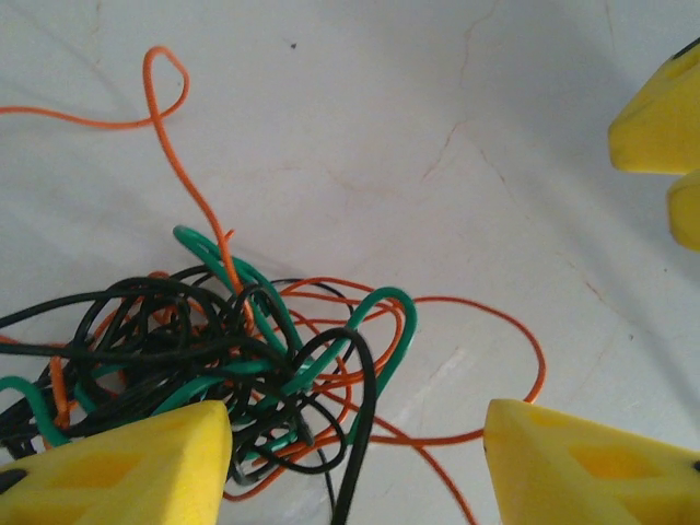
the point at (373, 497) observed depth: 171 mm.
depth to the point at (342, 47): 191 mm.
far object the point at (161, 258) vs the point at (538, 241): The point at (538, 241).
